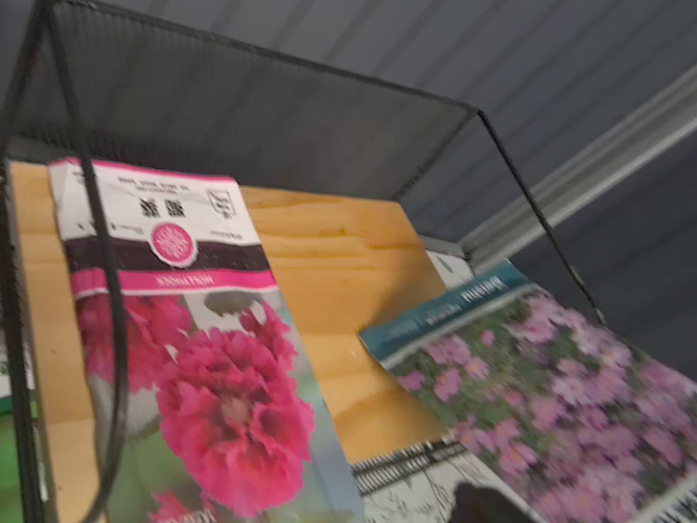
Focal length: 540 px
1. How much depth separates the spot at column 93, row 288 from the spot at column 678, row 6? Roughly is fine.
40 cm
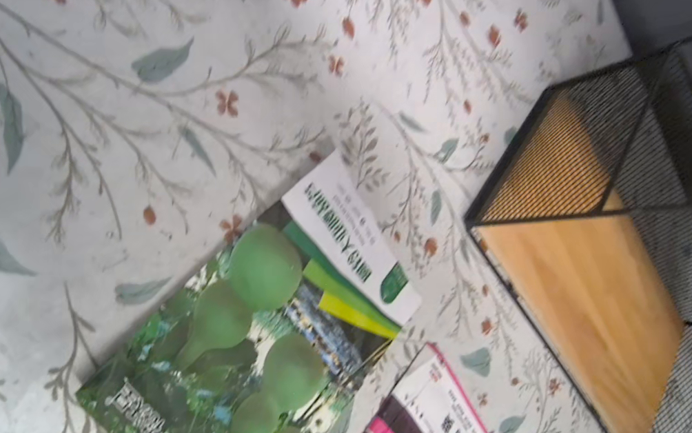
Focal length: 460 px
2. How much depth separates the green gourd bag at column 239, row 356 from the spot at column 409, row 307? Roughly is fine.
7 cm
